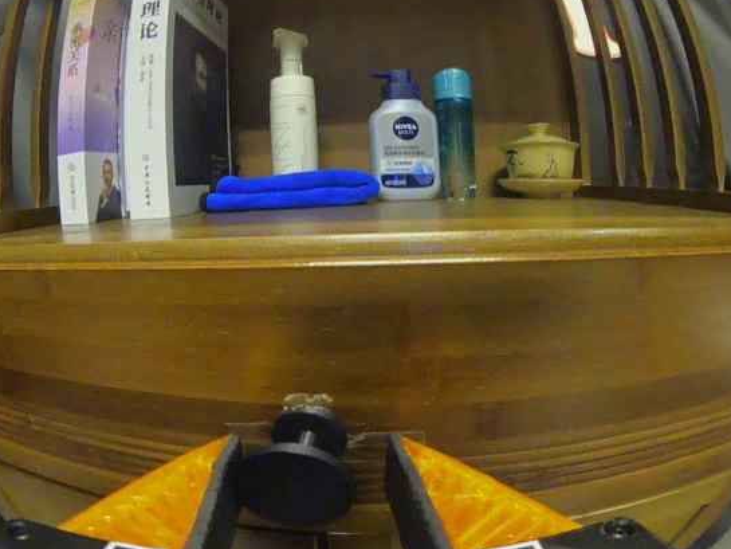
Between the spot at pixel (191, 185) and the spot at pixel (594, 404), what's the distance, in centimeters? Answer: 32.8 cm.
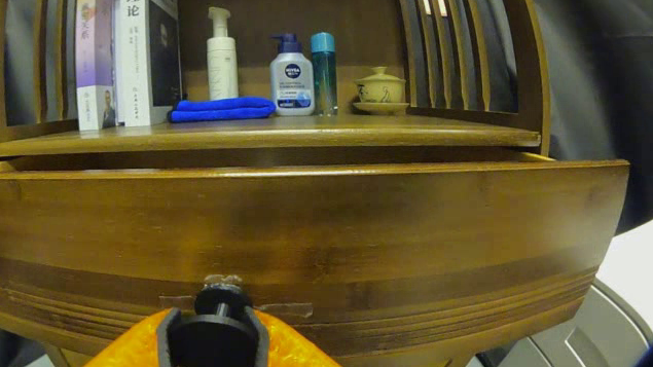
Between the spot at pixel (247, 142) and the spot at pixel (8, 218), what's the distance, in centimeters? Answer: 17.8 cm.
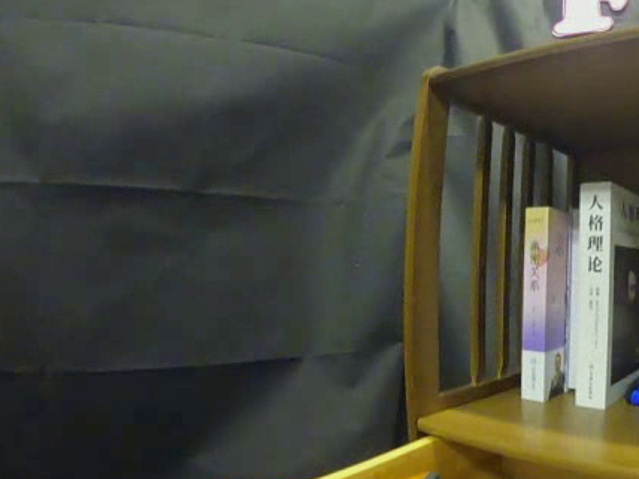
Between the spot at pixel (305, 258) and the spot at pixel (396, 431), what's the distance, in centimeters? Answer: 46.4 cm.
